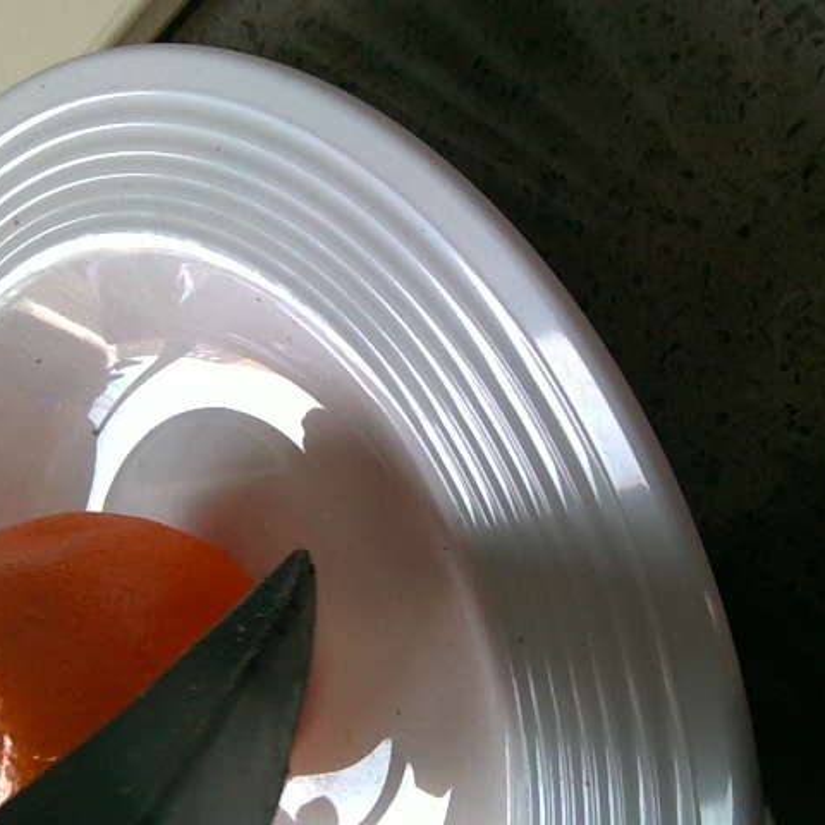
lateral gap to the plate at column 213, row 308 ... 2.0 in to the left
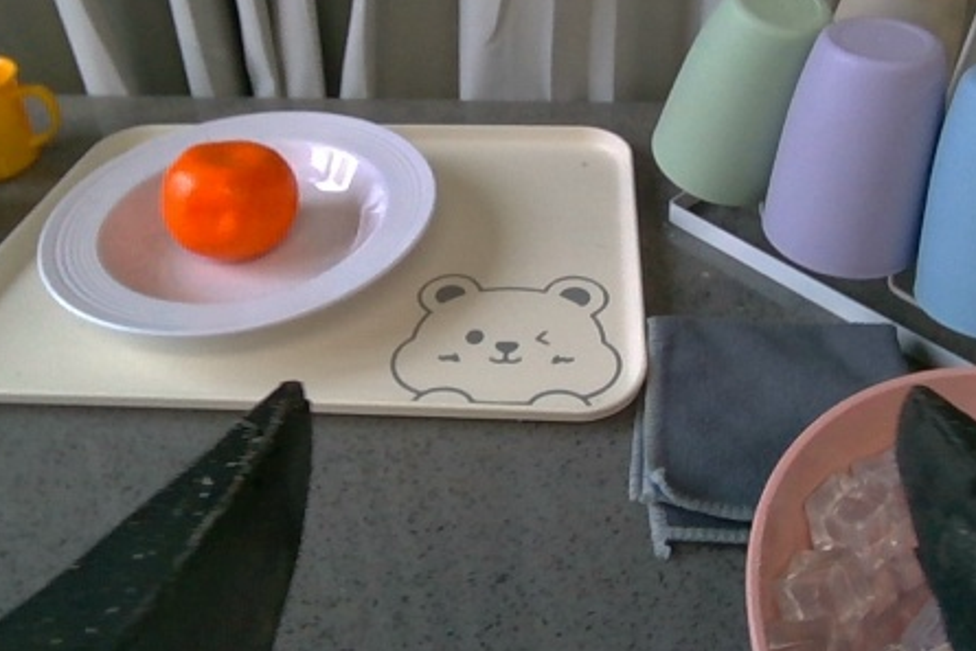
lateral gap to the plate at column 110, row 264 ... 9.5 in to the left
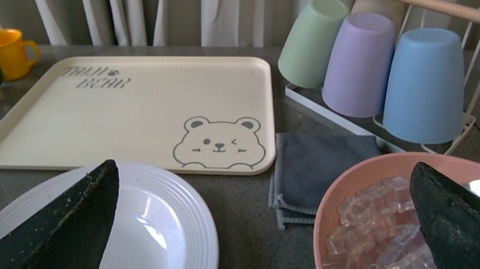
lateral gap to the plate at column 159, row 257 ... 3.1 in to the left
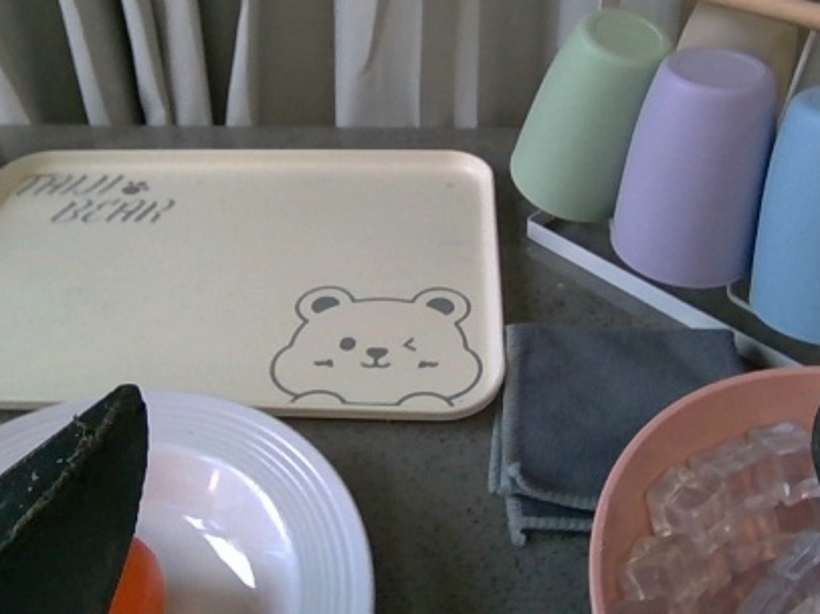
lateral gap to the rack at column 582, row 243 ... 4.0 in to the right
